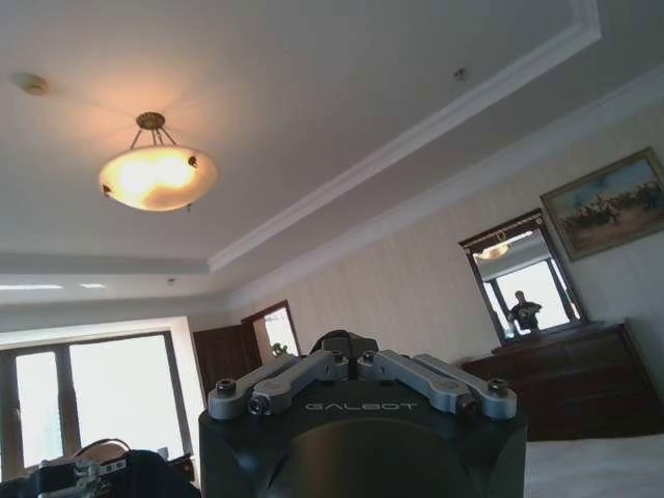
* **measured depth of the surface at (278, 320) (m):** 5.27
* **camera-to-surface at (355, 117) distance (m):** 2.64
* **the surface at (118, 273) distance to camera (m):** 3.72
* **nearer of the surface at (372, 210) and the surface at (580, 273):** surface at (580, 273)
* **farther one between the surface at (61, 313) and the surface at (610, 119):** surface at (61, 313)
